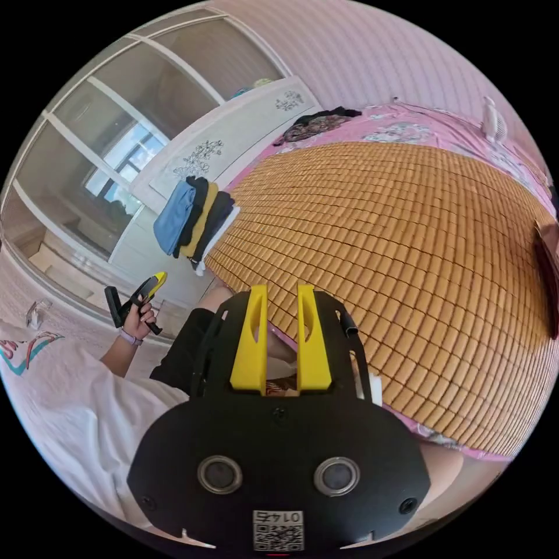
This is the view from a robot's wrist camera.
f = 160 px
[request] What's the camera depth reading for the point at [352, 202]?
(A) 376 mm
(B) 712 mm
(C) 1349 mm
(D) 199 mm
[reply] A
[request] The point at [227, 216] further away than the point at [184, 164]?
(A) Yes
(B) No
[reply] B
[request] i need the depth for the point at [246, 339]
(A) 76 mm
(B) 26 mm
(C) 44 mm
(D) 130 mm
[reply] A
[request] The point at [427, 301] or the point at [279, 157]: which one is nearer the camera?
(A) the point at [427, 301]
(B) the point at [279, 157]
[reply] A
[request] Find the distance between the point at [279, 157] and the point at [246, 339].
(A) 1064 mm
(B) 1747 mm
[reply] A
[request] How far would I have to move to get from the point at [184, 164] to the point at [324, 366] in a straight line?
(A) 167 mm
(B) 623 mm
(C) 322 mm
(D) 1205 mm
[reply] D
